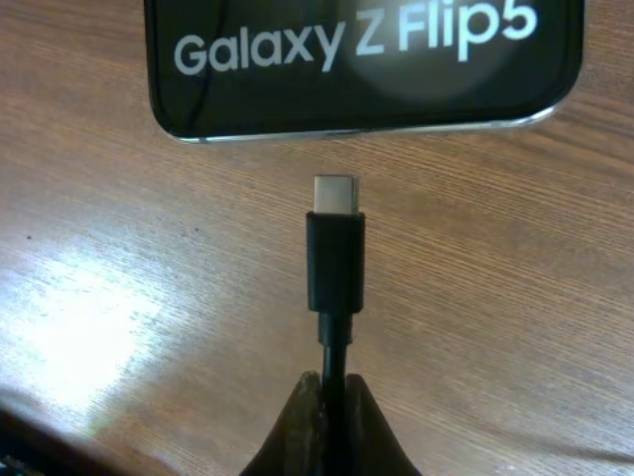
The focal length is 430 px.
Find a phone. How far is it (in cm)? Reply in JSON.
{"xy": [281, 68], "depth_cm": 6.7}
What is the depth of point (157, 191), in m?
0.31
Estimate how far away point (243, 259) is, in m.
0.29
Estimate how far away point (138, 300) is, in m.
0.32
